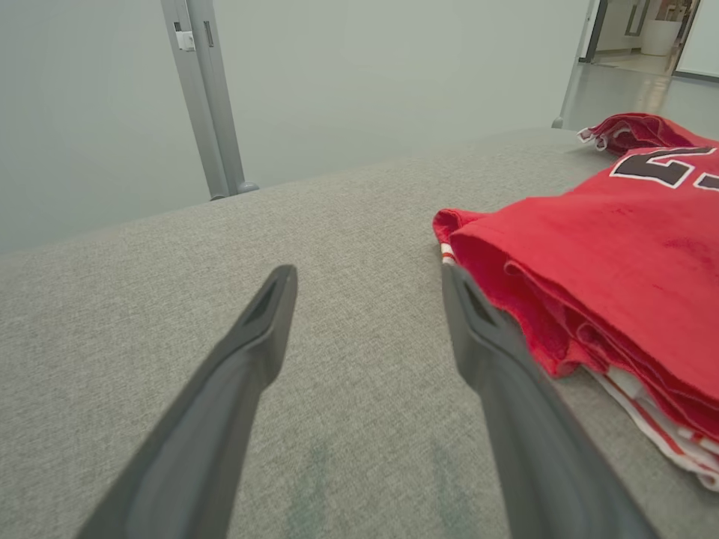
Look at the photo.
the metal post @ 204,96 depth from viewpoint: 570 millimeters
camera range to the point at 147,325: 198 millimeters
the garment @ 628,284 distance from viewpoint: 189 millimeters
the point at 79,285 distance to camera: 229 millimeters
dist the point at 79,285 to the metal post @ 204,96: 452 millimeters
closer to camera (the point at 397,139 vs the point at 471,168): The point at 471,168
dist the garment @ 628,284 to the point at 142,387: 247 millimeters
